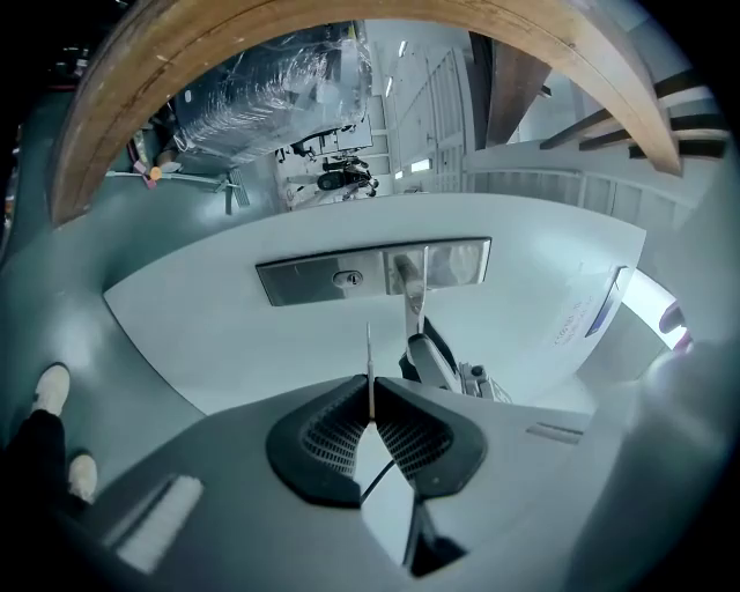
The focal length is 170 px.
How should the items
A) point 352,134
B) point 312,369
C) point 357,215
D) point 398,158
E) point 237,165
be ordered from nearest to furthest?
point 357,215 → point 312,369 → point 237,165 → point 352,134 → point 398,158

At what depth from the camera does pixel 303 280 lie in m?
0.231

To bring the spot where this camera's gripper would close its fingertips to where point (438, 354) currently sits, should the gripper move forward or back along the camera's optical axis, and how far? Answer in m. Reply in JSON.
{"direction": "forward", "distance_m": 0.073}

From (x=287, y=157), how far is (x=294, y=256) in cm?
283.0

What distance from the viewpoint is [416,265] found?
0.729 ft

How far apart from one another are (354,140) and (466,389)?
4228mm

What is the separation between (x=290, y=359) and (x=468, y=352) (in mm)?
361

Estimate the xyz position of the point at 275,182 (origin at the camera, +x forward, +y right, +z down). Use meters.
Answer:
(1.837, -1.193, -1.416)

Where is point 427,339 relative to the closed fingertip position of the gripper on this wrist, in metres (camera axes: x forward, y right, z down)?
(0.074, 0.055, -0.003)

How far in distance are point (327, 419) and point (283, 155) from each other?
2.961 m

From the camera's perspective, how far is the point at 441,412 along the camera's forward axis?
6.5cm

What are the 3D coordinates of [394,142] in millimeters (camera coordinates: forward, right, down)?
(3180, 560, -3389)

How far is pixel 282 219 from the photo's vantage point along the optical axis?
0.195 metres

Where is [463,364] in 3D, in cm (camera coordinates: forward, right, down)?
(22.9, 13.7, 10.5)

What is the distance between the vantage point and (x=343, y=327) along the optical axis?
27.9cm

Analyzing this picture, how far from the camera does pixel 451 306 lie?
268mm

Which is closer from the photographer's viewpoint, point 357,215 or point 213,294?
point 357,215

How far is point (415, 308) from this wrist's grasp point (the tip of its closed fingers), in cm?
9.6

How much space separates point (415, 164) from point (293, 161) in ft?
7.423

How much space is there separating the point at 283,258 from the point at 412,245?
6.64 inches

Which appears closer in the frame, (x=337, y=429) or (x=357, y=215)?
(x=337, y=429)

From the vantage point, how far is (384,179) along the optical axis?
3.557 meters

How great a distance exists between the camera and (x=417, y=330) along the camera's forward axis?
0.648 ft

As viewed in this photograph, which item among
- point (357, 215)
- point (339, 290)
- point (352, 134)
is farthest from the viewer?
point (352, 134)

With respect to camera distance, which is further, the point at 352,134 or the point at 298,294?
the point at 352,134

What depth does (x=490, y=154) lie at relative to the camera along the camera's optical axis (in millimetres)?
1249

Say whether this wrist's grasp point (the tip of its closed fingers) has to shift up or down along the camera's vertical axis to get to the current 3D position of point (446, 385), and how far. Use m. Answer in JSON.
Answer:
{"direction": "down", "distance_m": 0.047}
